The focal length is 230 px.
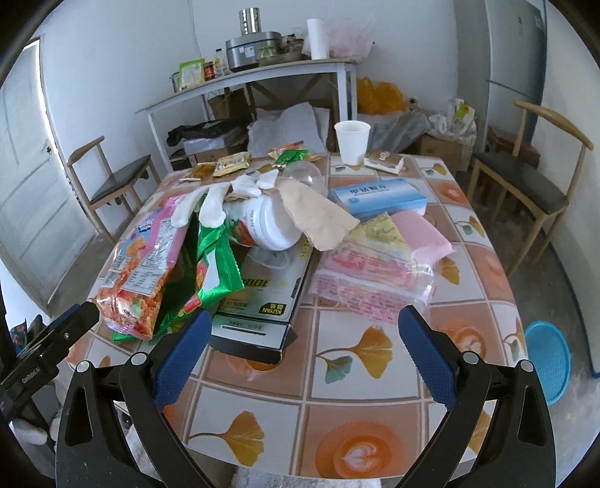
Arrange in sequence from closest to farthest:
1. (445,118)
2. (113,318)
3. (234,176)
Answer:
(113,318) < (234,176) < (445,118)

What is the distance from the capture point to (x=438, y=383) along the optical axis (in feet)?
0.208

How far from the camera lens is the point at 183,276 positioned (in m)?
0.244

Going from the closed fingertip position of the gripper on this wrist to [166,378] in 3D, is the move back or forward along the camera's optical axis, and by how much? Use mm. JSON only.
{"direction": "back", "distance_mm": 70}

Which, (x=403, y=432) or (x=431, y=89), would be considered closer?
(x=403, y=432)

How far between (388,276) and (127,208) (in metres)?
1.724

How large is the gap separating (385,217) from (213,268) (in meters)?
0.189

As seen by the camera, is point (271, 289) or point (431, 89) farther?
point (431, 89)

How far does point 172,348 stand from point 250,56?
1.147 meters

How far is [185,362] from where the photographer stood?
2.97 inches

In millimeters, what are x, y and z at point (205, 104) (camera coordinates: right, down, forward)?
(-775, -1095, 1405)

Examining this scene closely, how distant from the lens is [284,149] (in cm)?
50.7

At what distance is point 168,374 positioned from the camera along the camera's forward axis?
6.1 centimetres

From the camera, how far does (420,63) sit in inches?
50.90

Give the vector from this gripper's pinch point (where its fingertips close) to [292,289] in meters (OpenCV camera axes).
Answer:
(-0.014, 0.002, 0.077)

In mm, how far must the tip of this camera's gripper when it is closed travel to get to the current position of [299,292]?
74

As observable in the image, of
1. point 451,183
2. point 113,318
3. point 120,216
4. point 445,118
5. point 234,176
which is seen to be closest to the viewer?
point 113,318

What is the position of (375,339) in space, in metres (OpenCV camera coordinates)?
(0.064, 0.086, 0.195)

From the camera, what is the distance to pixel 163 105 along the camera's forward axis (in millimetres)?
896

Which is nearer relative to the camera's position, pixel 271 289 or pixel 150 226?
pixel 271 289

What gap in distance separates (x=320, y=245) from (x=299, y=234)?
0.115 feet

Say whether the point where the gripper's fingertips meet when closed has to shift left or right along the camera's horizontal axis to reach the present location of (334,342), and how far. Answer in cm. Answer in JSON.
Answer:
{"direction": "right", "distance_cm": 2.5}

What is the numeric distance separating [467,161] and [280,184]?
170.8cm

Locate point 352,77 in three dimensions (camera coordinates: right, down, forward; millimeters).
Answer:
(267, -970, 1047)

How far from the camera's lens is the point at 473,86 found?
1.054 m

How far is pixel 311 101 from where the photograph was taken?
1.465m

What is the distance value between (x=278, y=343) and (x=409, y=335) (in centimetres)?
10.5
